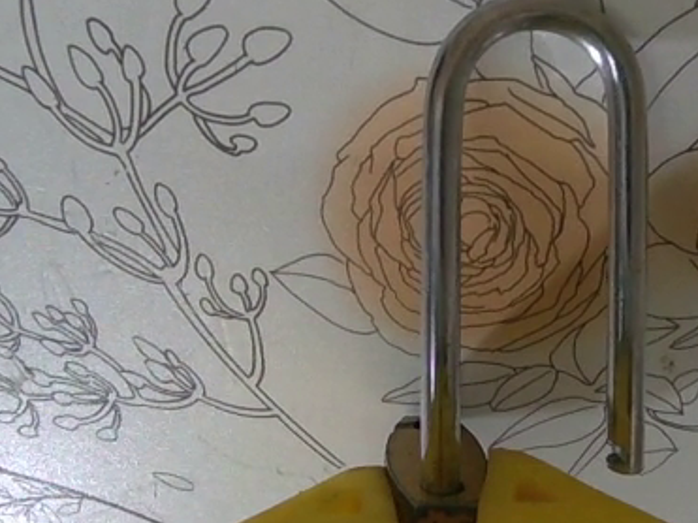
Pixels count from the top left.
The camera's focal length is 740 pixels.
Work out how far point <418, 32> is from the camera's viewpoint. Answer in a sentence.
Answer:
It's 8.2 cm away.
In this picture, how far from the camera is point <206, 318>? Tell me briefly.
Answer:
10.8 cm or so.
closer to camera: point <108, 237> or point <529, 72>? Tell me briefly.
Answer:
Point <529, 72>, it seems.
I need to know: is point <390, 469> nearer the camera than point <8, 294> is? Yes or no?
Answer:
yes
Need depth of point <36, 138> from the camera. Tell me briefly.
Answer:
9.9 cm from the camera.
Report the point-to-point distance between point <418, 32> and point <8, 294>. Tell me briefly.
Answer:
Best guess: 7.3 cm.
Measure how far point <529, 72> and point <108, 237> are from each other. Tell me briefly.
Answer:
Close to 6.1 cm.
